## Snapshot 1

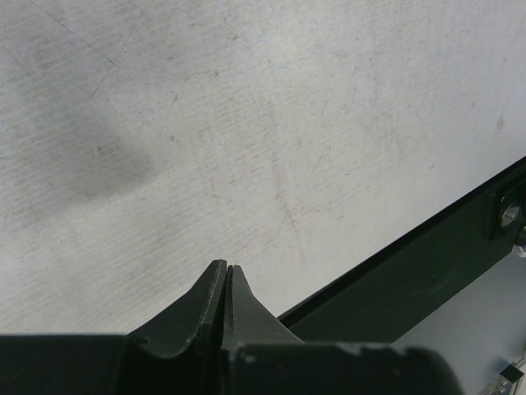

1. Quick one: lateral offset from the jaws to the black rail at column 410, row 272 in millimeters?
right: 177 mm
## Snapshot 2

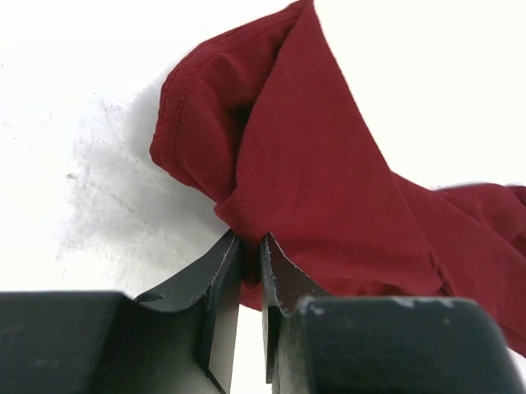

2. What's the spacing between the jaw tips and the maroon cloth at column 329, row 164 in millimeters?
~83 mm
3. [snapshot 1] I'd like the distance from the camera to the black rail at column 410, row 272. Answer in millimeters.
~374 mm
